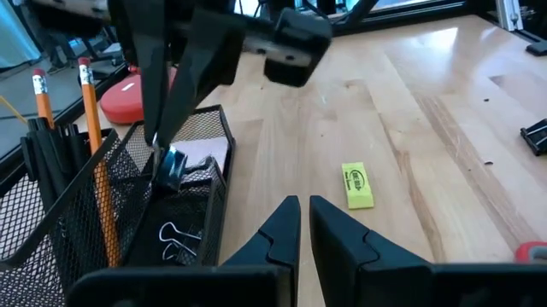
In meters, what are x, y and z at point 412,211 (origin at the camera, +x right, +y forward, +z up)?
(0.106, 0.214, -0.042)

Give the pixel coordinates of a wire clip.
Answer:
[175, 235]

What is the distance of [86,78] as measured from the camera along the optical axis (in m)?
0.197

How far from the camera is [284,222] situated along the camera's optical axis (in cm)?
8.0

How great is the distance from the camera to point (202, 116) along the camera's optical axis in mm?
305

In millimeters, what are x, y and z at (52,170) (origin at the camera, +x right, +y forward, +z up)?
(-151, 185, -9)

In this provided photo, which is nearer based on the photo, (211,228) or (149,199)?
(211,228)

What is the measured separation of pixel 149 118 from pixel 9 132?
11.424 ft

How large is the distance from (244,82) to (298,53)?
305 millimetres

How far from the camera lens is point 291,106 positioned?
379 mm

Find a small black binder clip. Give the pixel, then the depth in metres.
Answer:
[171,167], 0.158 metres

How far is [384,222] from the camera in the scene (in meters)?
0.212

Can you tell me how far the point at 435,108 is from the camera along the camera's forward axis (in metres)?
0.313

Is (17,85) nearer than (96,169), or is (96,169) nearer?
(96,169)

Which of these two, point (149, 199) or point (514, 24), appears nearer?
point (149, 199)

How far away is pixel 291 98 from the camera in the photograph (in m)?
0.397

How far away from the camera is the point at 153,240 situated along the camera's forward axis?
0.764 ft

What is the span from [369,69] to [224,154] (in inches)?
10.74

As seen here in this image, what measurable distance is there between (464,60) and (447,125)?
0.173m
